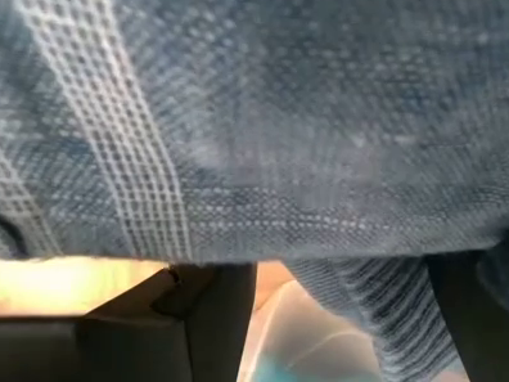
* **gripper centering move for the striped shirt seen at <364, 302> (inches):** right by 0.2, down by 0.3
